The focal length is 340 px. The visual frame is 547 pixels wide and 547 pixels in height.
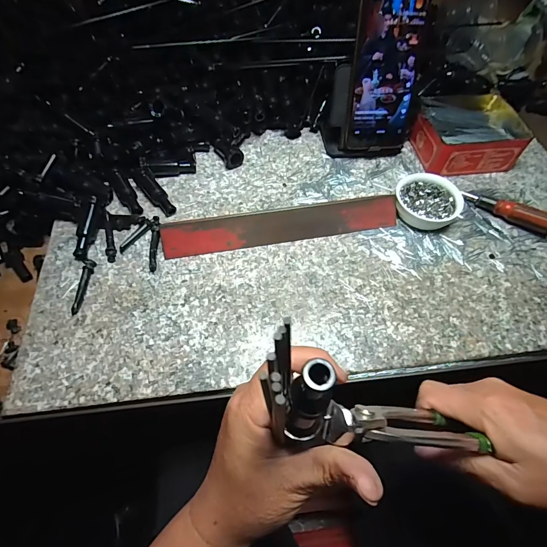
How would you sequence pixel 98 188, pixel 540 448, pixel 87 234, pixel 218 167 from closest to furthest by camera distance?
pixel 540 448 < pixel 87 234 < pixel 98 188 < pixel 218 167

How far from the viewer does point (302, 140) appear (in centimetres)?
48.1

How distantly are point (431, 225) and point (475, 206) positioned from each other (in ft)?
0.269

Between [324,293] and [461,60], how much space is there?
502 mm

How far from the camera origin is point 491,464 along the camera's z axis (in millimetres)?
212

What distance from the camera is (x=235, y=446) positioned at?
0.613 ft

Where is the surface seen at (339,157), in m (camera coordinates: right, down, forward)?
(0.089, -0.155, 0.462)

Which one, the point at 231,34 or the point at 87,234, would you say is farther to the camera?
the point at 231,34

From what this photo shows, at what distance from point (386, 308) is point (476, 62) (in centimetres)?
49.3

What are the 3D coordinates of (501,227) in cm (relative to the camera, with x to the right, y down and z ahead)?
(26.7, -5.3, 40.1)

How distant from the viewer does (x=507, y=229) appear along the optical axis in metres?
0.400

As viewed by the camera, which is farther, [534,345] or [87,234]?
[87,234]

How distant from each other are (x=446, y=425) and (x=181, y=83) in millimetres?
498

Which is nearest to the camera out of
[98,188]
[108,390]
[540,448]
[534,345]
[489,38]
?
[540,448]

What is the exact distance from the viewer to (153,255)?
363mm

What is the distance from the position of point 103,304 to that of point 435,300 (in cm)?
32.9

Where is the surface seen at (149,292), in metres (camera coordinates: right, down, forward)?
(-0.124, 0.019, 0.343)

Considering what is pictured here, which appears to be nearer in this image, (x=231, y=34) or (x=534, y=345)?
(x=534, y=345)

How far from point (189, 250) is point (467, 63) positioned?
1.832ft

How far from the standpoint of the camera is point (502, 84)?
1.897 ft

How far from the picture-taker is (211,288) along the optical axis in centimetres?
34.7

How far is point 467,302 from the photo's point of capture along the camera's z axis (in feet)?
1.139

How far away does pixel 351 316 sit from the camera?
0.334 metres
